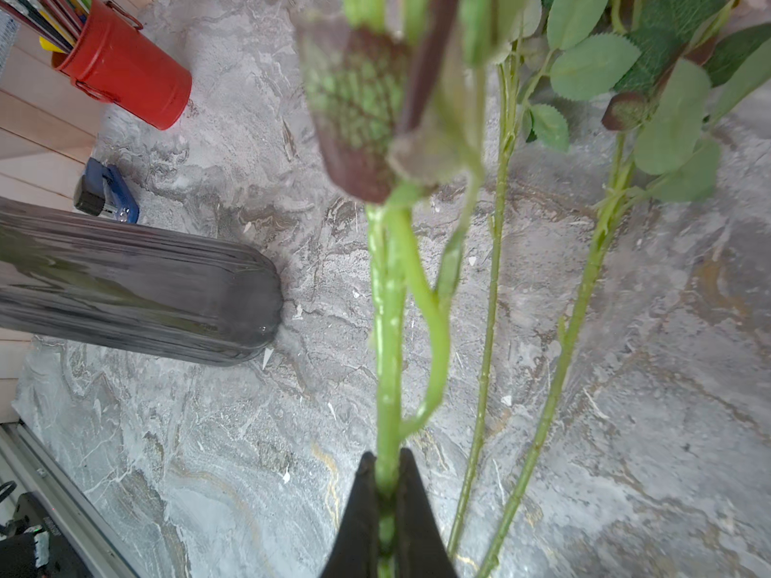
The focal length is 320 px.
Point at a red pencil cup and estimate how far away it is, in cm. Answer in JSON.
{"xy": [116, 65], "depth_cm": 39.0}
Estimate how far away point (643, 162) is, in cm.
14.7
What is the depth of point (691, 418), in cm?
15.8
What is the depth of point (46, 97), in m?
0.57
